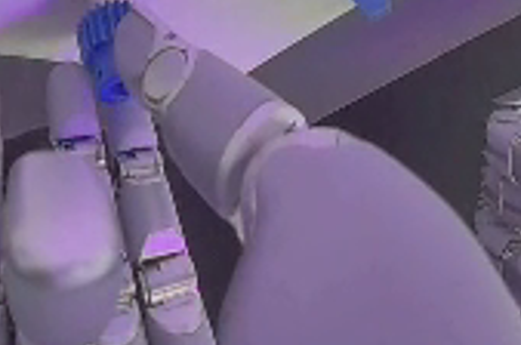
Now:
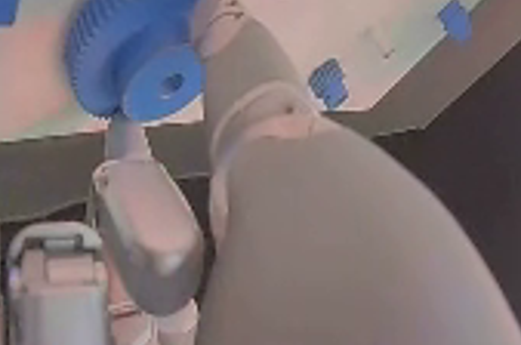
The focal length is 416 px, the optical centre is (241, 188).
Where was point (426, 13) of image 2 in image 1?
out of view
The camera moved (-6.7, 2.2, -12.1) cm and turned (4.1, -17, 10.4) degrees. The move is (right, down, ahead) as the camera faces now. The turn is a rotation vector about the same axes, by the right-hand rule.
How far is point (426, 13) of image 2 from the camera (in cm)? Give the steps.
Same point in image 1: out of view, so can't triangulate
Depth by eye: about 28.5 cm
